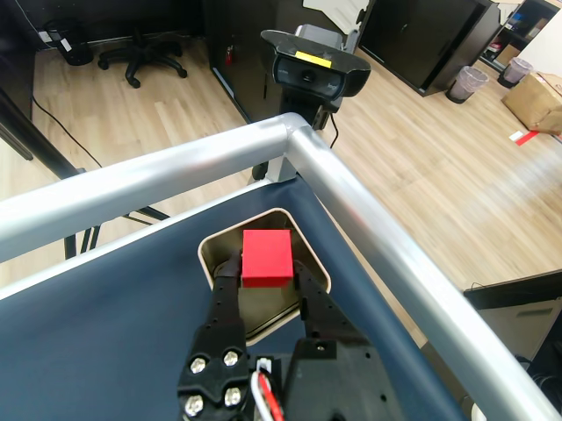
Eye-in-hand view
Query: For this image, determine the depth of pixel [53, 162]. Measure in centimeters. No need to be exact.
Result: Estimated at 42 cm.
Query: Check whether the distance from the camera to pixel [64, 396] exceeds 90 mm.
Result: yes
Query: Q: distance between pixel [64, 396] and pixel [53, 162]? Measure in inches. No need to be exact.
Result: 17 in
